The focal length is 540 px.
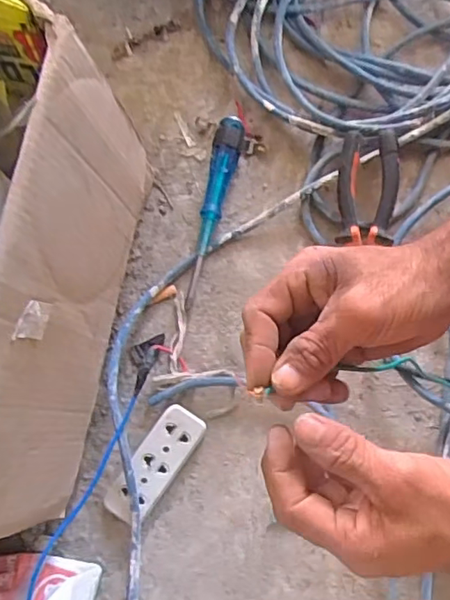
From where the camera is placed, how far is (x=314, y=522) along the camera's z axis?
25.9 cm

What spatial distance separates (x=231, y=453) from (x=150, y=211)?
257mm

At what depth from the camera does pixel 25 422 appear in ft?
1.301

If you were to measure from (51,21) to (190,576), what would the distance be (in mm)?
447

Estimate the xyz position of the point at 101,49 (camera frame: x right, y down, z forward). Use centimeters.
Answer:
(-12.8, -26.7, 62.8)

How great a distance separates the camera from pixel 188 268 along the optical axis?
550 mm

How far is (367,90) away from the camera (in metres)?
0.560

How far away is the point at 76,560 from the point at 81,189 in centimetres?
32.2

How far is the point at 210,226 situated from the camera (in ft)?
1.772

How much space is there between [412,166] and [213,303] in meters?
0.248

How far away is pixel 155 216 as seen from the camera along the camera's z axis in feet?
1.877

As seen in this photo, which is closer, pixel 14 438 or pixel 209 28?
pixel 14 438

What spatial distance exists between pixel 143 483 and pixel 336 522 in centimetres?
27.2

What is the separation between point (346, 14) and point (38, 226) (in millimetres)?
422

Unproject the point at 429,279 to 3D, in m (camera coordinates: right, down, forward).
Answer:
(0.109, -0.010, 0.276)

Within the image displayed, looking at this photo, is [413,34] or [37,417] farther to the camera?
[413,34]

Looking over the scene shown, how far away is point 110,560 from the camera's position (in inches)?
19.28

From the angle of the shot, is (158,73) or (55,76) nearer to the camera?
(55,76)

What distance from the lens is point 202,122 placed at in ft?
1.913

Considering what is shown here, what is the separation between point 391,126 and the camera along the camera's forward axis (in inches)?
20.91

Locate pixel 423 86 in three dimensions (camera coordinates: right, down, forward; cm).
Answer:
(20.3, -21.3, 54.5)

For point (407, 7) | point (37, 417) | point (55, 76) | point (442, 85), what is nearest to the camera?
point (55, 76)

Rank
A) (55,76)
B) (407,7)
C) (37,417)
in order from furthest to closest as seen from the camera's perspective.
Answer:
(407,7)
(37,417)
(55,76)
